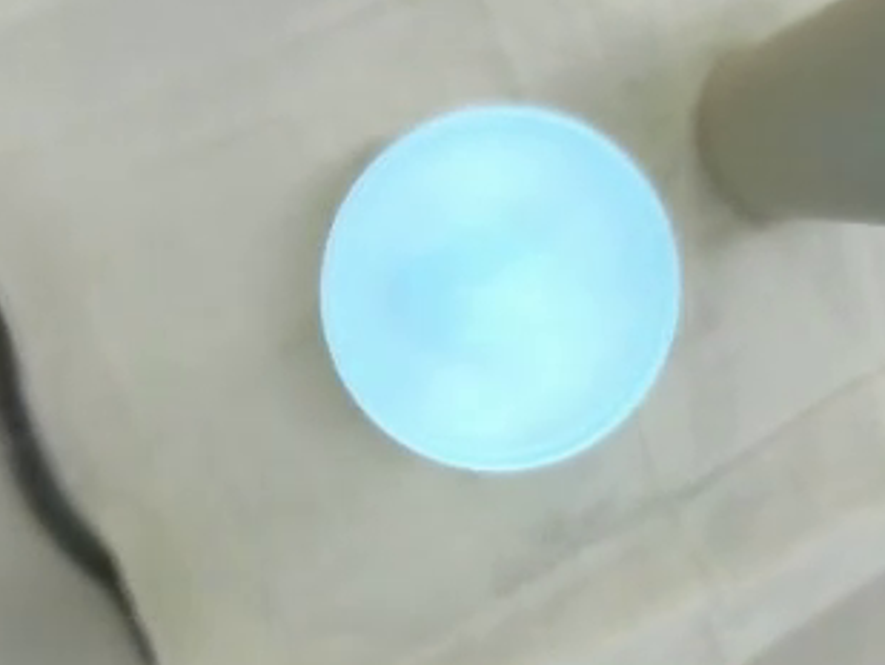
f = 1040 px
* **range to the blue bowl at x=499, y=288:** 330 mm
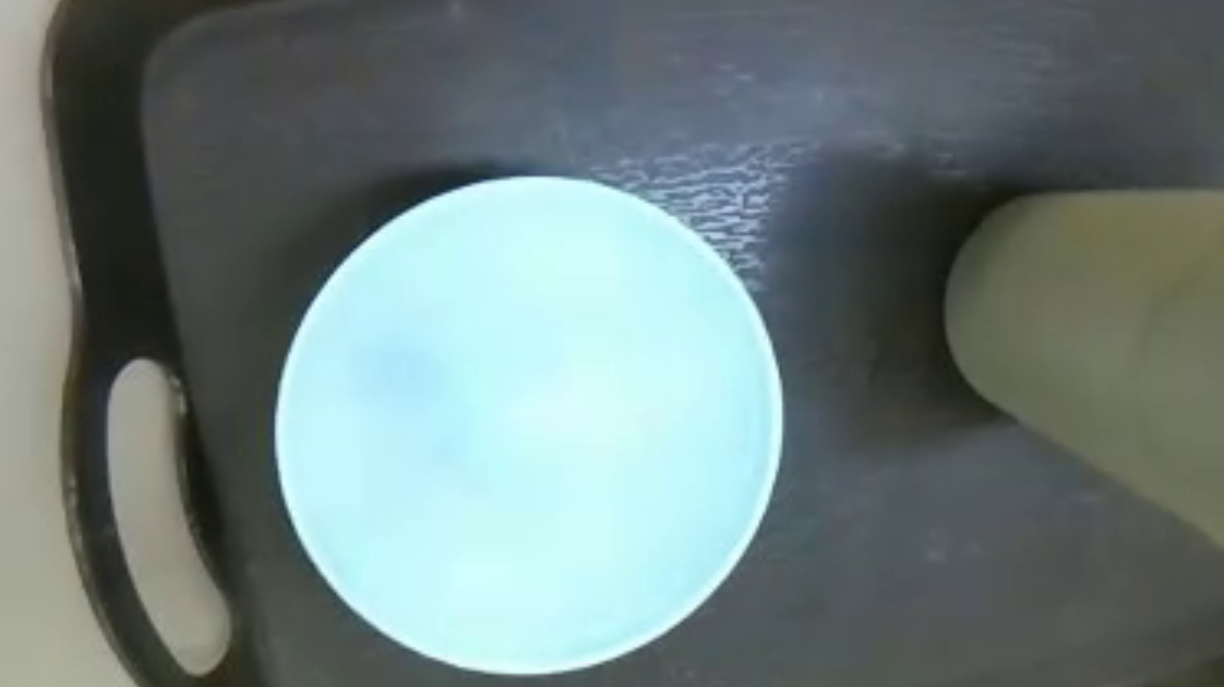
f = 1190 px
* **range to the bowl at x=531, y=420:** 269 mm
